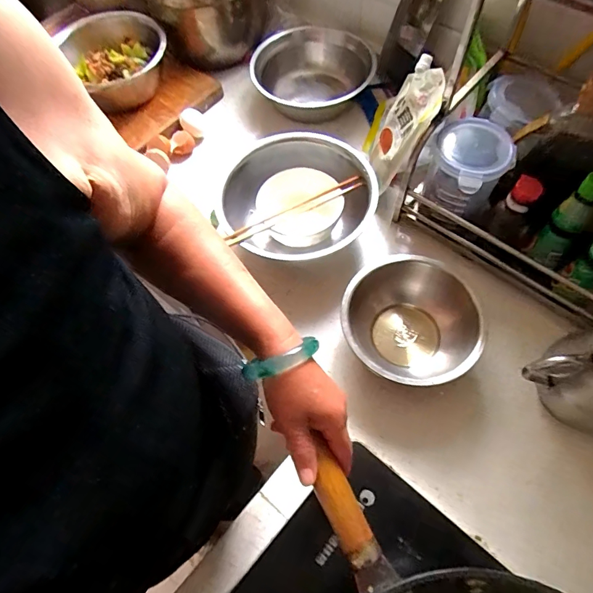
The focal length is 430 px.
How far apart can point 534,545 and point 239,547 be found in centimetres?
32.7

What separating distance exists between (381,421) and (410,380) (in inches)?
3.31

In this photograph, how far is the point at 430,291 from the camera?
58.0 cm

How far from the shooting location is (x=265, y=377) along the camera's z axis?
14.30 inches

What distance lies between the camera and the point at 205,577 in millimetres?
481

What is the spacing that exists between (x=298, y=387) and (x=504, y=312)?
38.1cm

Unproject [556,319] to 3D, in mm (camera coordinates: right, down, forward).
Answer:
(355, 31, 581)

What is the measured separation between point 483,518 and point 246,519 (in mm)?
270

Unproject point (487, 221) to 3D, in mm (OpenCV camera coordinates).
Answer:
(273, -107, 608)

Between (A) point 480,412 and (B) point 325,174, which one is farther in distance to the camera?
(B) point 325,174

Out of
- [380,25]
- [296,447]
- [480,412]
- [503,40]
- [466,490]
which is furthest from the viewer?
[380,25]

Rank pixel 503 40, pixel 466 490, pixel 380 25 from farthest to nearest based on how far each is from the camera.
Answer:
pixel 380 25 > pixel 503 40 > pixel 466 490

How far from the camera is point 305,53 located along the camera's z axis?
80.5cm

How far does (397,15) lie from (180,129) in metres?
0.442

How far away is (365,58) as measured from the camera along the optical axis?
792 millimetres

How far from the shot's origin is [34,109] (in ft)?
0.672

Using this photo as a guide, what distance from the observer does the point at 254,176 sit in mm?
677

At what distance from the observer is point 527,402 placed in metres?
0.543

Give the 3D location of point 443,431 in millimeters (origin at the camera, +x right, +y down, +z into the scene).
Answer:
(186, 170, 540)

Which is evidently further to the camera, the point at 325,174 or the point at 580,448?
the point at 325,174

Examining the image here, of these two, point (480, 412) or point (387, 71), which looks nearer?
point (480, 412)

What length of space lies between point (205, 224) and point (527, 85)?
49.4 cm

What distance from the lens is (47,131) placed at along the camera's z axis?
21.5cm
